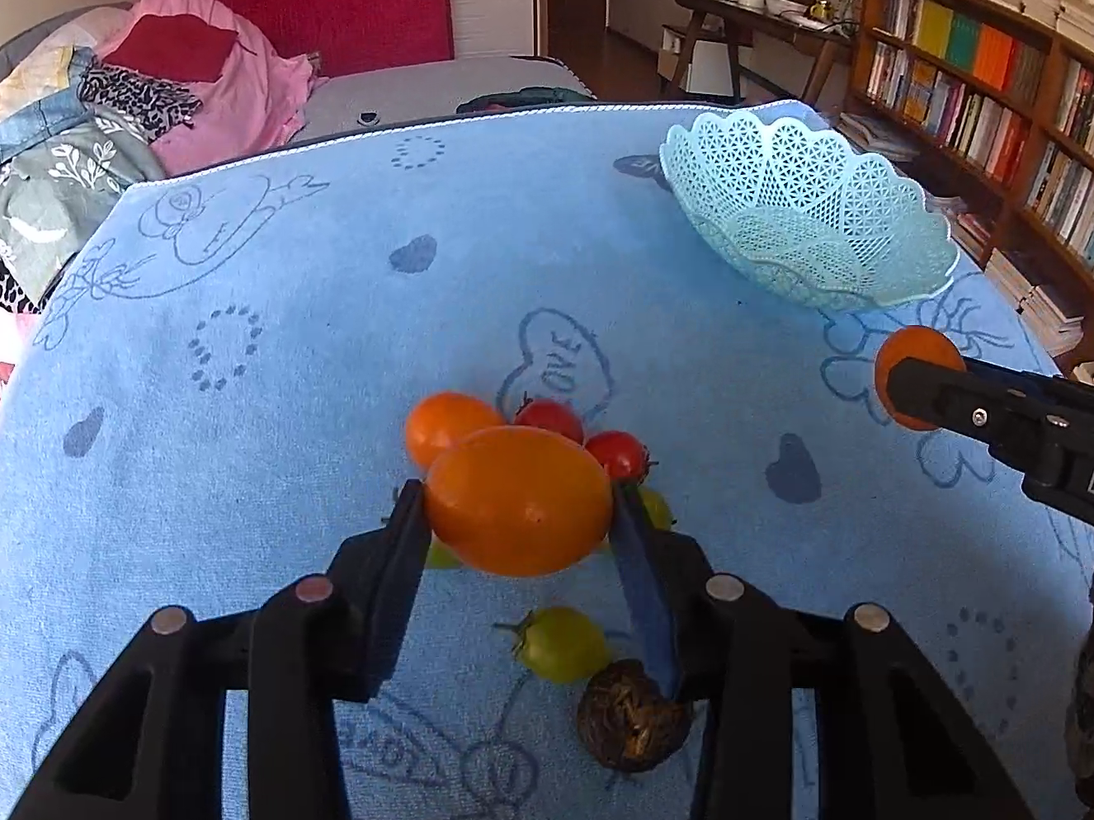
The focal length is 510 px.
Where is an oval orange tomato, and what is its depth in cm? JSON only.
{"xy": [521, 501], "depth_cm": 10.6}
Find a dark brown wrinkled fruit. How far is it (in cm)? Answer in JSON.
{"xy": [632, 720], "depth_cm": 12.7}
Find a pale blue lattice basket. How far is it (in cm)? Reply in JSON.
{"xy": [805, 213], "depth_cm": 34.5}
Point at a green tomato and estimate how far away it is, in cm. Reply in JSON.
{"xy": [562, 642], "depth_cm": 14.9}
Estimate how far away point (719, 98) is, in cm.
254.4
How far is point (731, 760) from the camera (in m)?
0.039
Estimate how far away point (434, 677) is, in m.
0.158
